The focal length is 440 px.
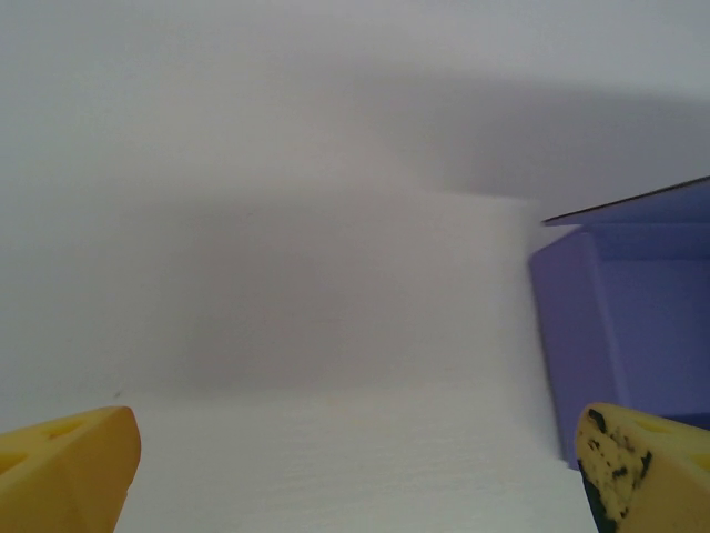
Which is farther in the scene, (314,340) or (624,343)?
(624,343)

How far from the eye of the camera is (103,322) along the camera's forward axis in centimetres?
17.5

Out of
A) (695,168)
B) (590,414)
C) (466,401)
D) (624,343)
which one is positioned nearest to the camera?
(590,414)

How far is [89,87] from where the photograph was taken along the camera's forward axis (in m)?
0.20

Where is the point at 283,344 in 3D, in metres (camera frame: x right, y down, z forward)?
(-0.029, 0.034, 0.187)

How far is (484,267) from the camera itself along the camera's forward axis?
0.22m

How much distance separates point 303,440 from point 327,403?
0.02m

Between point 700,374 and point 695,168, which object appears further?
point 695,168

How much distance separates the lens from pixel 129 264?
18.3 centimetres

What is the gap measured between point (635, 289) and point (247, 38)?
0.24m

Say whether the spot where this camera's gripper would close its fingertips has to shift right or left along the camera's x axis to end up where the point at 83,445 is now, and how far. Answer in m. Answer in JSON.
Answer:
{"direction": "left", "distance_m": 0.051}

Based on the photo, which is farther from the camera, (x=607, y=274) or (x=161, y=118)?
(x=607, y=274)

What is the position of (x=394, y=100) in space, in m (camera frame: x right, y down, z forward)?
(0.023, -0.087, 0.228)

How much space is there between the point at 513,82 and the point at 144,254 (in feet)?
0.71

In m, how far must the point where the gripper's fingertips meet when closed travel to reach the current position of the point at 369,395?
0.10

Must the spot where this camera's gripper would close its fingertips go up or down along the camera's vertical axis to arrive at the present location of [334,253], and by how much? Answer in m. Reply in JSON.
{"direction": "up", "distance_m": 0.040}

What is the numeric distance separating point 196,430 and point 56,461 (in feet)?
0.35

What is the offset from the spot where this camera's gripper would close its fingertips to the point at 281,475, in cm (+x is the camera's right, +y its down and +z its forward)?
(-3.0, 5.0, 8.2)

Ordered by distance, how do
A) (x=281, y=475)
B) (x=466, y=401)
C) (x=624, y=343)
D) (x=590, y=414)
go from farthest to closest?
1. (x=624, y=343)
2. (x=466, y=401)
3. (x=281, y=475)
4. (x=590, y=414)

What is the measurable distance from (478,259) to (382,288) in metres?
0.05

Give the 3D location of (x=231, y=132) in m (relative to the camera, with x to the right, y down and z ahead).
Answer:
(-0.057, -0.063, 0.206)

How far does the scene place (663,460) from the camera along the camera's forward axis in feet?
0.23

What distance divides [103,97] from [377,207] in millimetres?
136

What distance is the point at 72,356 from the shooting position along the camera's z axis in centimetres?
17.0

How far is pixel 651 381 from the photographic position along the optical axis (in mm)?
219

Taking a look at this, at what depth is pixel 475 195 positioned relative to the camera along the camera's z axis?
0.22m

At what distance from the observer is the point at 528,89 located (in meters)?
0.25
